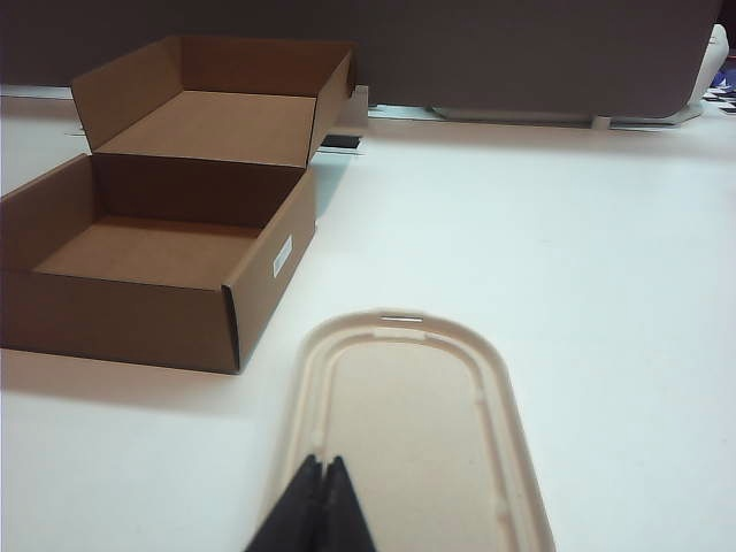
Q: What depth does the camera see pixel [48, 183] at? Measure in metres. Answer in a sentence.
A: Pixel [48, 183] sits 0.409 m from the camera.
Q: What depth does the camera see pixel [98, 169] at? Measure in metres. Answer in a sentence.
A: Pixel [98, 169] sits 0.460 m from the camera.
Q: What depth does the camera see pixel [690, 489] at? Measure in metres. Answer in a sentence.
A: Pixel [690, 489] sits 0.254 m from the camera.
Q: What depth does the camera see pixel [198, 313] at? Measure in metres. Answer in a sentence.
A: Pixel [198, 313] sits 0.289 m from the camera.
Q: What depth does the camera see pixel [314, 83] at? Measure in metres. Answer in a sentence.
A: Pixel [314, 83] sits 0.576 m from the camera.
